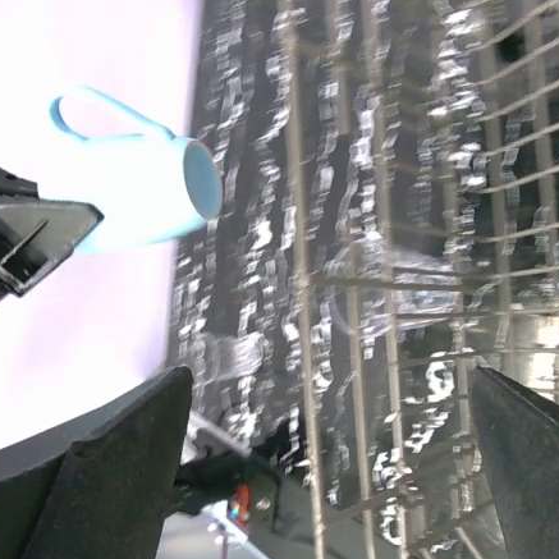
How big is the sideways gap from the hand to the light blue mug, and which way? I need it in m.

0.117m to the left

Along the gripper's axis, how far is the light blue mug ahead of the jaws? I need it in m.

0.196m

